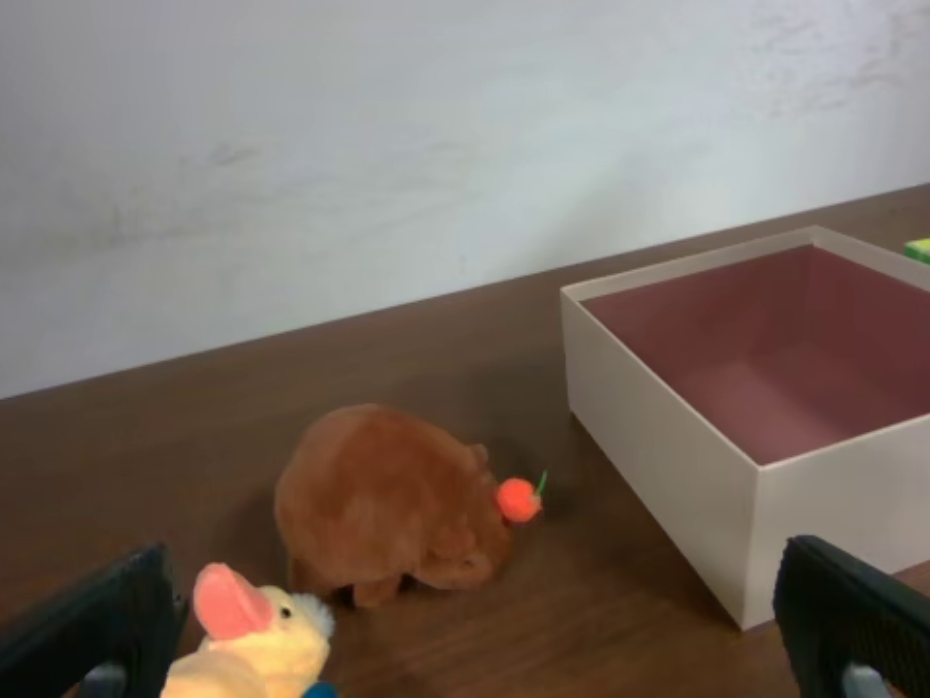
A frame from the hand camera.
For the yellow plush at [260, 656] to reach the brown plush at [386, 487], which vertical direction in the image does it need to move? Answer: Up.
How should the gripper move sideways to get away from the yellow plush at [260, 656]: to the left or to the right? Answer: Right.
How should the gripper move laterally to line up with the brown plush at [386, 487]: to the right or to the left? Answer: Left.
